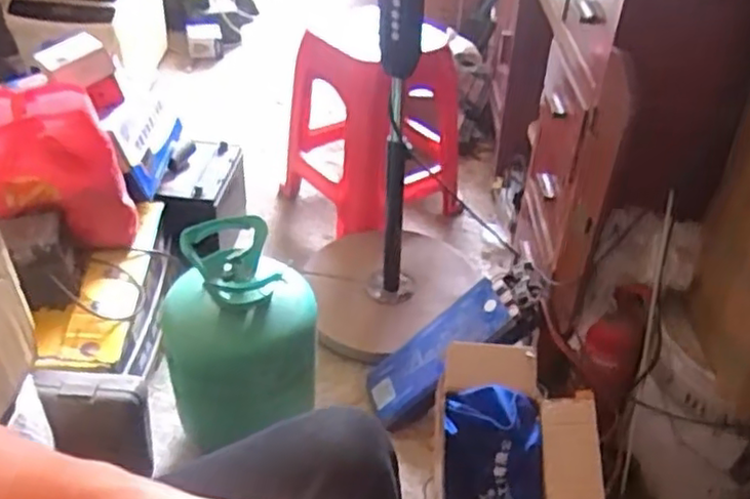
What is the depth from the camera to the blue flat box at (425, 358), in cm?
129.6
